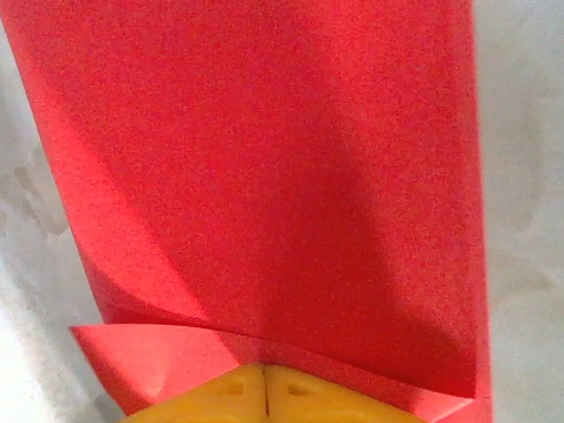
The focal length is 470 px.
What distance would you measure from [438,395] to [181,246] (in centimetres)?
5.6

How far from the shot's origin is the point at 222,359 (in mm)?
100

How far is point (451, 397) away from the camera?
68mm

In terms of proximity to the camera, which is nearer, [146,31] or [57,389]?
[146,31]

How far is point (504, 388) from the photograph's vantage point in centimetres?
6.3

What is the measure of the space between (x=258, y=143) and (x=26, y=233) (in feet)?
0.347

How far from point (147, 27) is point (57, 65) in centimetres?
3.5

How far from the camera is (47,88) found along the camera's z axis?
0.108 metres

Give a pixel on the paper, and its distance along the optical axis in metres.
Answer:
[264, 137], 0.074 metres

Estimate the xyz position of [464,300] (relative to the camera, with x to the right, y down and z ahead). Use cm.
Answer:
(2.4, 1.2, 6.2)

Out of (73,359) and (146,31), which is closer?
(146,31)

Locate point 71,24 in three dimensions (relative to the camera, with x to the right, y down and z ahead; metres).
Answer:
(-0.043, -0.038, 0.093)

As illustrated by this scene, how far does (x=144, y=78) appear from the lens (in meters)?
0.086

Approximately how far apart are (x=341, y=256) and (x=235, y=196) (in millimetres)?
22

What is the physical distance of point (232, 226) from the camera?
0.086 metres

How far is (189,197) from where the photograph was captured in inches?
3.55

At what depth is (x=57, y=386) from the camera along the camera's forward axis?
6.92 inches

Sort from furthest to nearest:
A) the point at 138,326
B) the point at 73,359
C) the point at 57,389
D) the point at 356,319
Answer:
the point at 57,389, the point at 73,359, the point at 138,326, the point at 356,319
